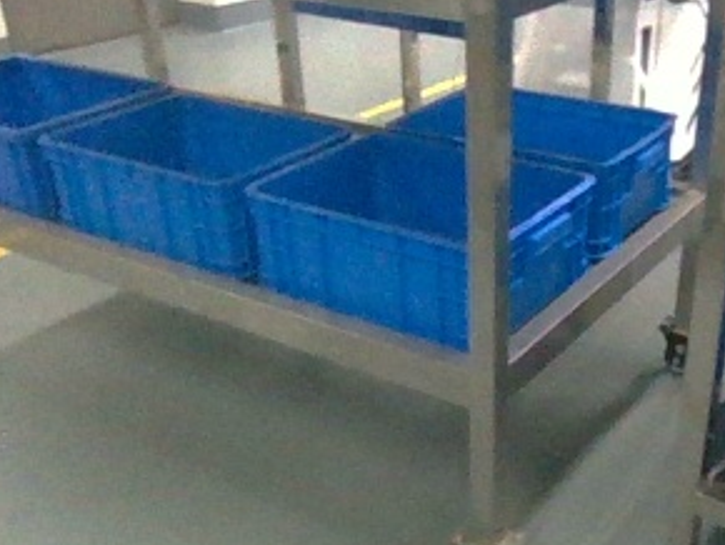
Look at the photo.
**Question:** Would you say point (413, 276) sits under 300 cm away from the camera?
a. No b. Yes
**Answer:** b

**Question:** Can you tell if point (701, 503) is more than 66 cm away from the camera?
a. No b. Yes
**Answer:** b

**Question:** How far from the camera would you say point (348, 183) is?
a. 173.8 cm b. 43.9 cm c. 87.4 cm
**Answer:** a

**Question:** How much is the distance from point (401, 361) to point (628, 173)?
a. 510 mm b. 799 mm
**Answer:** a

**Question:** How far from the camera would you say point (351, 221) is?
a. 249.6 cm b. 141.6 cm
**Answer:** b

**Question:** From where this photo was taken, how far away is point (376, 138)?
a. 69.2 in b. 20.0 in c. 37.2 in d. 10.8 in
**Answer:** a

